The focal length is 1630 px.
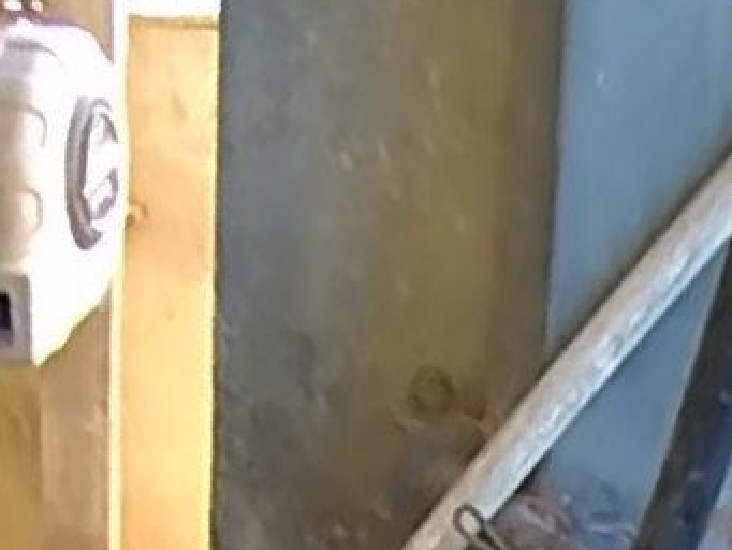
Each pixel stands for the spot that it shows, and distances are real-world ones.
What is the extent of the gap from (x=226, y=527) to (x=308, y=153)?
0.189m

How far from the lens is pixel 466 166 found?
0.789m

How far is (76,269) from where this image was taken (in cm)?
152.6

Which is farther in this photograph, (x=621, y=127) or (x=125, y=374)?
(x=125, y=374)

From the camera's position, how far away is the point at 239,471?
0.795m

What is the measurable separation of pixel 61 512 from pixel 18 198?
44.9cm

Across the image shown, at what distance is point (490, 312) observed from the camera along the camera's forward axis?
0.781 meters

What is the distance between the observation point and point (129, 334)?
1.917m

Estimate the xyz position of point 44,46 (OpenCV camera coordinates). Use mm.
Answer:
(-307, -218, 1551)

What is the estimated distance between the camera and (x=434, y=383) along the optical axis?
2.532ft

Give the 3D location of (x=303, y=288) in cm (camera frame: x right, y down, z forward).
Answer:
(-3.0, 0.7, 78.8)

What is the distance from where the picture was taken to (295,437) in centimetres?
79.6

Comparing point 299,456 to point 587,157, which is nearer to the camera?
point 587,157

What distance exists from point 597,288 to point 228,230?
0.199 metres

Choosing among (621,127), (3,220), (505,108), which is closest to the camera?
(621,127)

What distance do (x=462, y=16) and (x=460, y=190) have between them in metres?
0.082

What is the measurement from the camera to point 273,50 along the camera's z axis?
782mm

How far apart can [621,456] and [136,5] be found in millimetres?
1299

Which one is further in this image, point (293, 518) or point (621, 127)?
point (293, 518)

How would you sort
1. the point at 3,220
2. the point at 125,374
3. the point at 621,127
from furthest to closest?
the point at 125,374
the point at 3,220
the point at 621,127

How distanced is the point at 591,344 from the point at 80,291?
95.3cm

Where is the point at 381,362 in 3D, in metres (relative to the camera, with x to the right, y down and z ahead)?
(0.007, 0.043, 0.798)

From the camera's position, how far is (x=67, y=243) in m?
1.512
